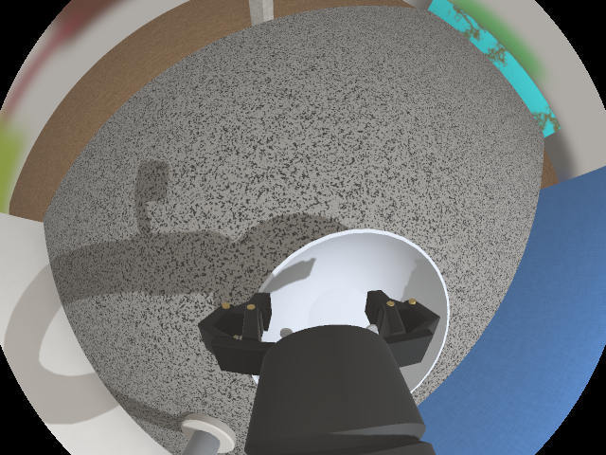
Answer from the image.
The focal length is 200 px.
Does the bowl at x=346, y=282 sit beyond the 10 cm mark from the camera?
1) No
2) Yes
2)
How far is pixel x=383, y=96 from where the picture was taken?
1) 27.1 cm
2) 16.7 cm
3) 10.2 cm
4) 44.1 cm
1)
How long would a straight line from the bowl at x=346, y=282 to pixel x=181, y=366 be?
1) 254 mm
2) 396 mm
1)
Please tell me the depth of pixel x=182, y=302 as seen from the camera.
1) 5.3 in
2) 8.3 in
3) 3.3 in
2)
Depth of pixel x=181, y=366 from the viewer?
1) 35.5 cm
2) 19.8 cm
2)
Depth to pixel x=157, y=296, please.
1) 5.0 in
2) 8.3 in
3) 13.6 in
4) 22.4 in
2)
